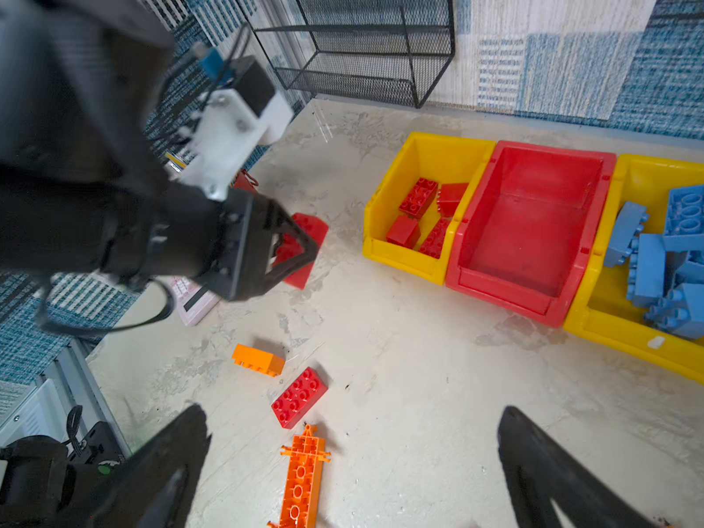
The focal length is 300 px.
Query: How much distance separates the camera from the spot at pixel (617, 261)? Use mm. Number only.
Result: 319
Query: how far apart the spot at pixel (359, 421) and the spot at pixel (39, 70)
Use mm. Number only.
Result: 358
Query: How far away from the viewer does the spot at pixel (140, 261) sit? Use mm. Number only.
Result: 158
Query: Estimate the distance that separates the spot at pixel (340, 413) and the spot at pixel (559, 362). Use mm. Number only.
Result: 247
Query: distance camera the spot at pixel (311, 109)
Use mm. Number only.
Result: 720
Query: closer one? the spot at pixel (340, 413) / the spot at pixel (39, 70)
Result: spot at pixel (39, 70)
